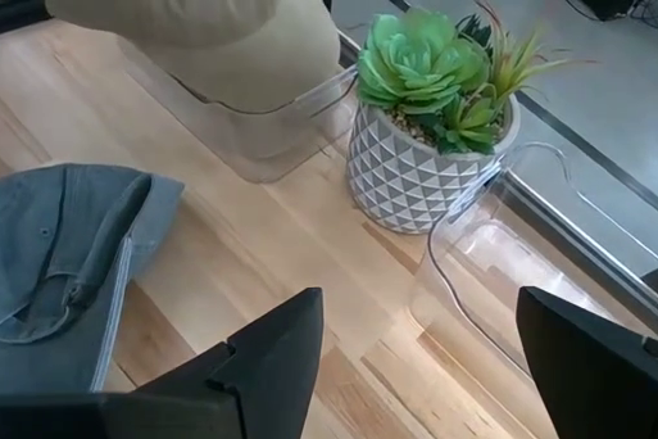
(1) How much distance separates the camera from the dark grey hat at (71, 220)?
Solution: 335 mm
(2) left or right to line up w/ the dark grey hat at (71, 220)?
Solution: Left
